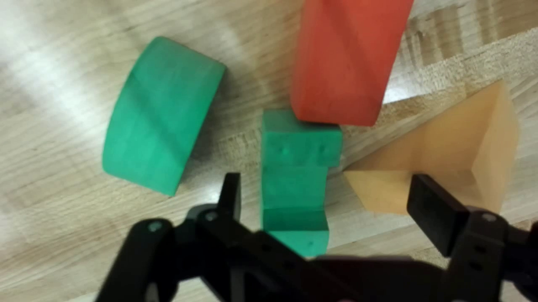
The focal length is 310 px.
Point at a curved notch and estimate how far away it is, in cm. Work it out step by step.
Pixel: (294, 188)
Edges: (261, 181), (325, 184)
Size in the image = √((325 − 261)² + (184 − 181)²) = 64 px
Actual size ≈ 3.6 cm
Distance from the camera = focal length × actual size / size in the image = 310 × 3.6 / 64 = 17.4 cm
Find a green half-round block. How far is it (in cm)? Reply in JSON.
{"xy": [164, 118], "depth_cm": 13.6}
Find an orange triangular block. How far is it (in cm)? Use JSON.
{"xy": [445, 142], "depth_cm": 15.9}
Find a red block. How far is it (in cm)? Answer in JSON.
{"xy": [344, 63], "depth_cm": 12.8}
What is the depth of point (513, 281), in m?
0.115
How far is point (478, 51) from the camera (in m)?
0.167
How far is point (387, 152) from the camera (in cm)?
18.2
